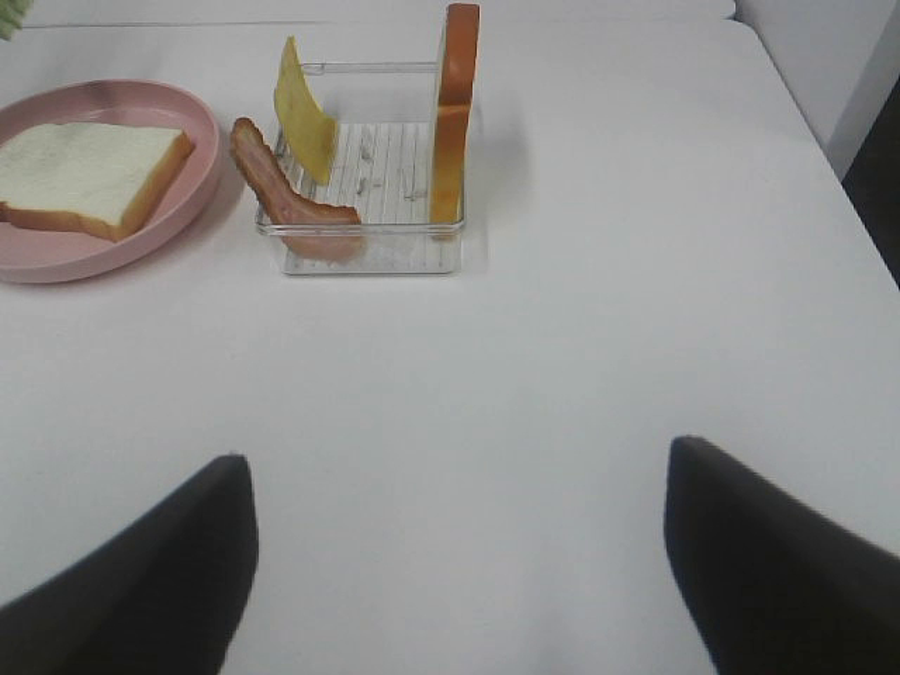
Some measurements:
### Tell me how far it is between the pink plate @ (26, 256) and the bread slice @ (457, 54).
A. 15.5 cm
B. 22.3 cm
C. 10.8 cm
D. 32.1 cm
D

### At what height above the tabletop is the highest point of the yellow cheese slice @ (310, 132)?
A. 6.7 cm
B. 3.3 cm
A

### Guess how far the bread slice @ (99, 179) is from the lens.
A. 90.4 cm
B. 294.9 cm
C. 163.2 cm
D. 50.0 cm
D

